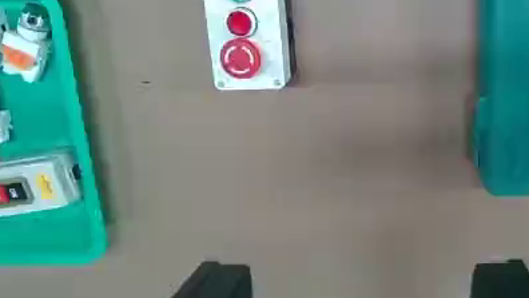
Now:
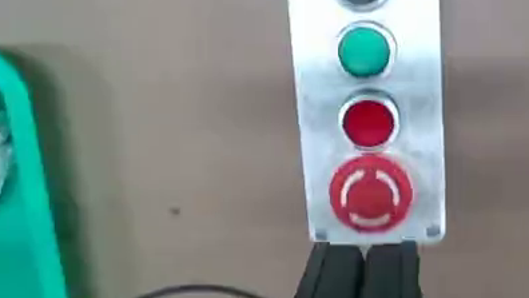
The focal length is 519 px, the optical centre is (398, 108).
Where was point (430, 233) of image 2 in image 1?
[276, 83]
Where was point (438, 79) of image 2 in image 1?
[276, 3]
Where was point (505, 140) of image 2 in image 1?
[332, 43]
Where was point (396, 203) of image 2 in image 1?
[252, 63]
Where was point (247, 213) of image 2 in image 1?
[188, 83]
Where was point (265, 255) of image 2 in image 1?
[198, 109]
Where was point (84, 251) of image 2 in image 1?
[93, 106]
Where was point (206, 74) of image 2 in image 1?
[162, 1]
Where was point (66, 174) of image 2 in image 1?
[81, 58]
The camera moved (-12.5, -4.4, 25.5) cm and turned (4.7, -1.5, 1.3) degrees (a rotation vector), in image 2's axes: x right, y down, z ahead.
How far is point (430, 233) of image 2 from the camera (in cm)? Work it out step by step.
Same point in image 1: (276, 83)
Lens distortion: small
With the camera's turn undone = (276, 83) rotated by (-4.7, 1.5, -1.3) degrees = (290, 128)
Disparity in x = 290 − 430 = -140 px
Pixels from centre = 290 − 398 = -108 px
Depth = (focal length × move right − pixels from centre × move ahead) ÷ disparity = (519 × (-12.5) − (-108) × 25.5) ÷ (-140) = (-6487.5 − (-2754)) ÷ (-140) = -3733.5 ÷ (-140) = 26.7 cm
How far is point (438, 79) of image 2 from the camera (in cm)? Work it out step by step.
Same point in image 1: (276, 3)
Lens distortion: small
With the camera's turn undone = (276, 3) rotated by (-4.7, 1.5, -1.3) degrees = (290, 50)
Disparity in x = 290 − 438 = -148 px
Pixels from centre = 290 − 398 = -108 px
Depth = (focal length × move right − pixels from centre × move ahead) ÷ disparity = (519 × (-12.5) − (-108) × 25.5) ÷ (-148) = (-6487.5 − (-2754)) ÷ (-148) = -3733.5 ÷ (-148) = 25.2 cm
